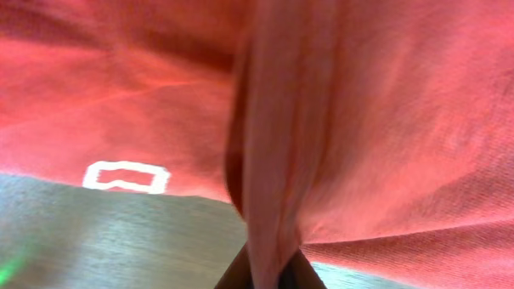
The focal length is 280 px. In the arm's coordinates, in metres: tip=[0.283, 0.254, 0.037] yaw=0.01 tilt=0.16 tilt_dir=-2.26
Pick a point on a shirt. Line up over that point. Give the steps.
Shirt: at (272, 170)
Going straight down, the gripper lands at: (275, 199)
Gap right in the picture ~ -0.002 m
Gap up in the picture ~ 0.013 m
Picture right, in the arm's axes = (cos(yaw), sin(yaw)) = (cos(0.01), sin(0.01)) = (1.000, 0.010)
Picture up, in the arm's axes = (-sin(yaw), cos(yaw)) = (-0.010, 1.000)
Move = gap right * picture right + gap up * picture up = -0.002 * (1.000, 0.010) + 0.013 * (-0.010, 1.000) = (-0.002, 0.013) m
New position = tip + move = (0.283, 0.254) + (-0.002, 0.013) = (0.281, 0.267) m
Length of the move = sqrt((-0.002)**2 + 0.013**2) = 0.013 m
Lined up already (within 0.02 m)? 0.013 < 0.02, so yes
